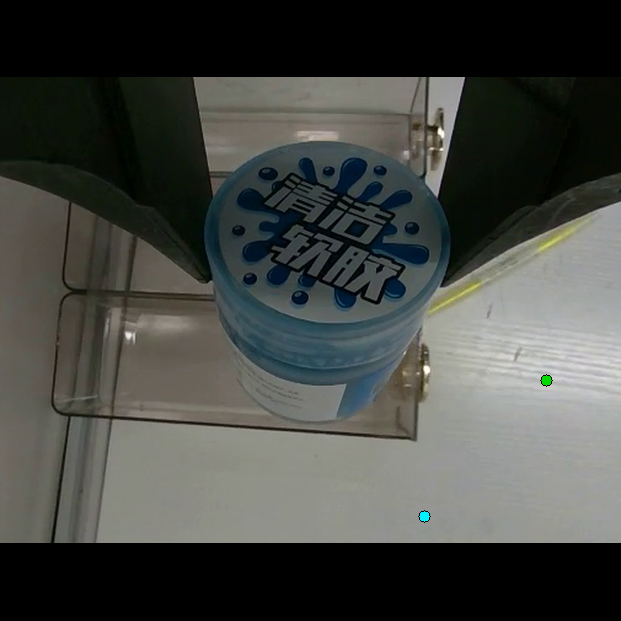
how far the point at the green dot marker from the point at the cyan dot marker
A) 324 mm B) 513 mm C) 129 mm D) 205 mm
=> C
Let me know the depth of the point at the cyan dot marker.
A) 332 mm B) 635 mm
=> A
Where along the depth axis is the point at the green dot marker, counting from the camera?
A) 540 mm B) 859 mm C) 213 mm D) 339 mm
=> D
